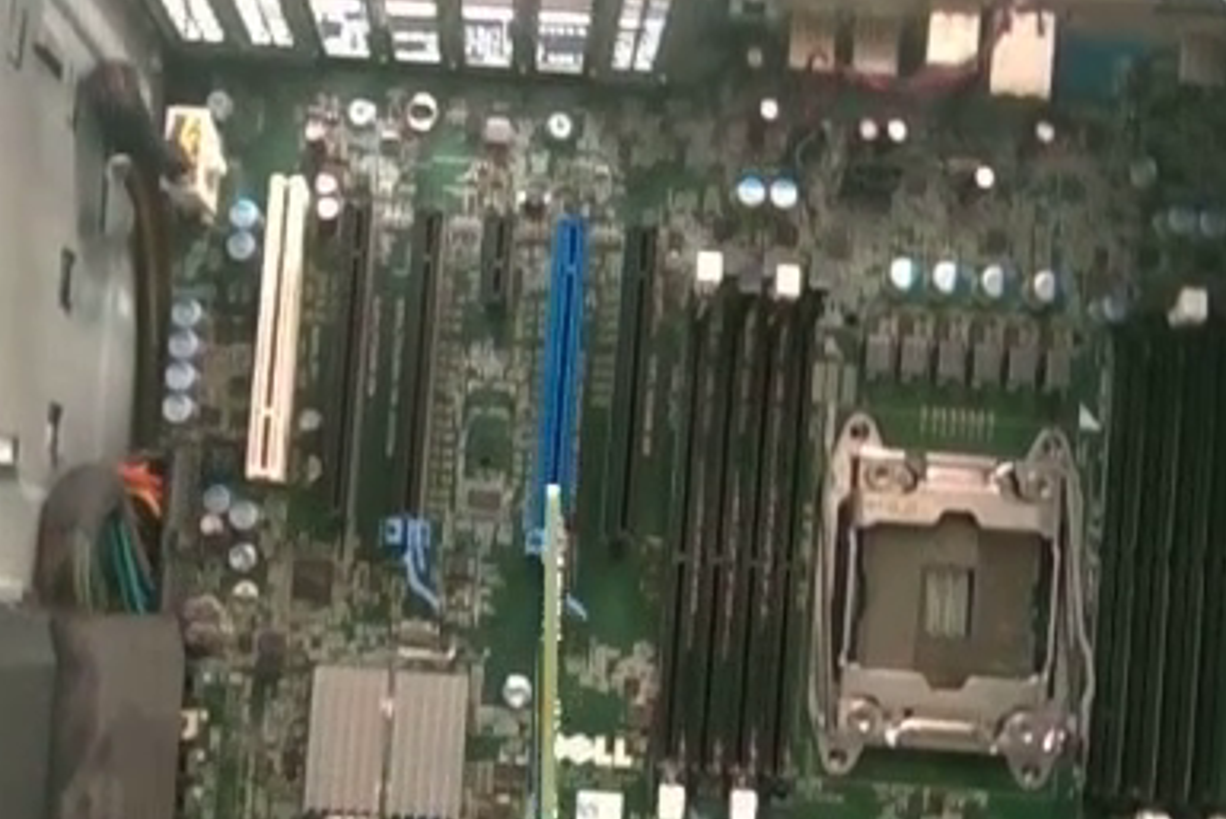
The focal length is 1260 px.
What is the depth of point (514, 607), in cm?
36.5
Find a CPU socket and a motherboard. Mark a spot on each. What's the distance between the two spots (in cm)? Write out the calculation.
CPU socket: pixel (950, 626), depth ≈ 36.0 cm
Motherboard: pixel (816, 339), depth ≈ 36.1 cm
Difference in the image plane ≈ 9.1 cm
Depth difference = 36.1 - 36.0 = 0.1 cm
Straight-line distance = √(difference in the image plane² + depth difference²) = √(9.1² + 0.1²) = 9.1 cm
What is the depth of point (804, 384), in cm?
36.1
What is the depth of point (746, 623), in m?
0.361
